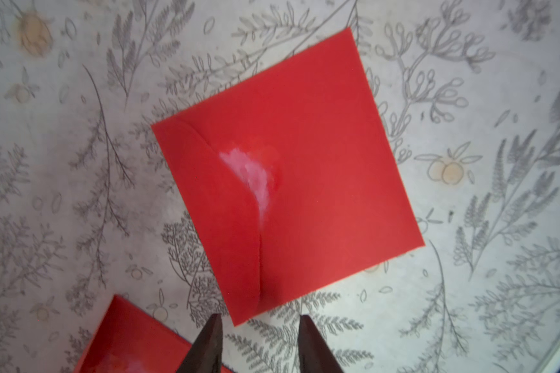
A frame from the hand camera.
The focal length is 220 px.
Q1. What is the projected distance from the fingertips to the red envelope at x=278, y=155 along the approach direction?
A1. ~4.5 centimetres.

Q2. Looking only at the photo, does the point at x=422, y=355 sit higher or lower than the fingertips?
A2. Lower.

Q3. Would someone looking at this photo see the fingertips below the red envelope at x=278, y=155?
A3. Yes.

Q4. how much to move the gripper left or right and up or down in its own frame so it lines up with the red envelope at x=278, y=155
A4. 0.6 centimetres right and 5.7 centimetres up.

